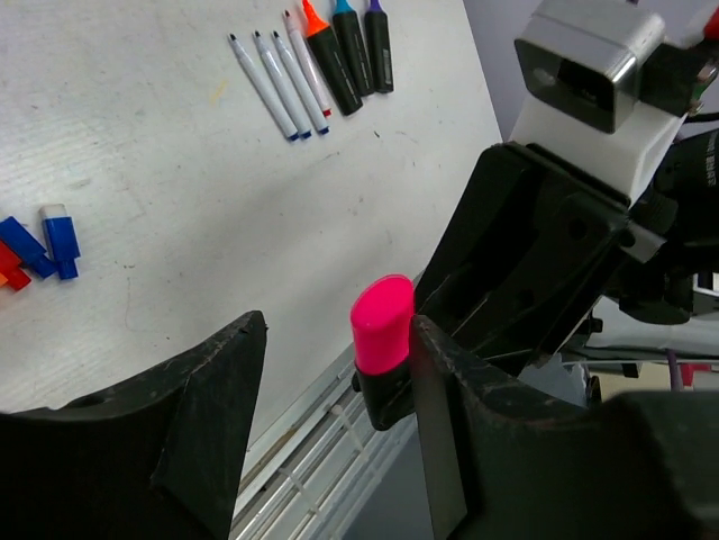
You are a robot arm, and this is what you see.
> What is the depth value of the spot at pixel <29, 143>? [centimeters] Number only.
23.3
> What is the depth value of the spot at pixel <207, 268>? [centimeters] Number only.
30.4
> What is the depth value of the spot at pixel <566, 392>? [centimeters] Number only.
79.7
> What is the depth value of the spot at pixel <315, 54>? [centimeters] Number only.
38.0
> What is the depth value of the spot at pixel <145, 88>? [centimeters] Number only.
27.8
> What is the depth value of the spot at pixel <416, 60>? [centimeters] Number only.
49.6
